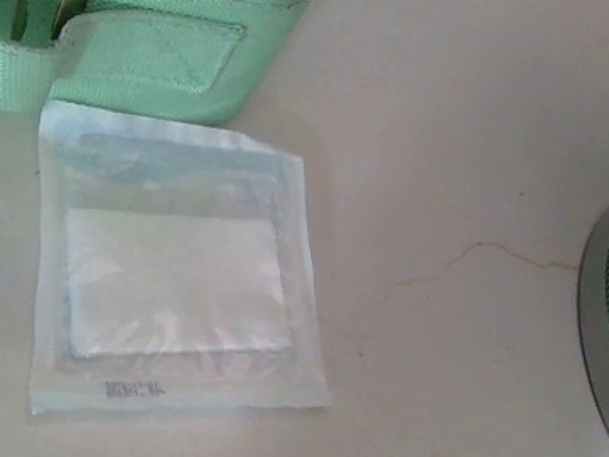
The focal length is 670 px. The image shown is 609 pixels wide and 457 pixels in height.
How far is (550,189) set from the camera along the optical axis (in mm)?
341

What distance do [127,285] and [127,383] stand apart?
1.26 inches

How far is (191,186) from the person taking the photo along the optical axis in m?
0.244

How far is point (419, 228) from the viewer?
0.289 meters

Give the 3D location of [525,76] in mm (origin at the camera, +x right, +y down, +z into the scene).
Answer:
(123, -84, 373)

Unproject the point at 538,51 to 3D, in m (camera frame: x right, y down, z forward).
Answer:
(0.136, -0.102, 0.389)

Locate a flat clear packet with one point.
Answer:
(174, 267)

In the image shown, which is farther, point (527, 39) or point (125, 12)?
point (527, 39)

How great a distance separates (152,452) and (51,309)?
5.4 centimetres

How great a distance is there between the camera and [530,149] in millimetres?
347

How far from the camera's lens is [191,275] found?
0.228m

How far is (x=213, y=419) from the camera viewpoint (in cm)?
21.3

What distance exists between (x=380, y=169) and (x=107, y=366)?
14.8 centimetres

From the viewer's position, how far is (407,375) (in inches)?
9.98

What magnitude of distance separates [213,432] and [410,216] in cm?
13.0

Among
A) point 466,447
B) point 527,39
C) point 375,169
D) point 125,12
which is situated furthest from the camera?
point 527,39

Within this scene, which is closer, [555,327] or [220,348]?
[220,348]

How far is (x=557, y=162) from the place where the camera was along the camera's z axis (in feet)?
1.156
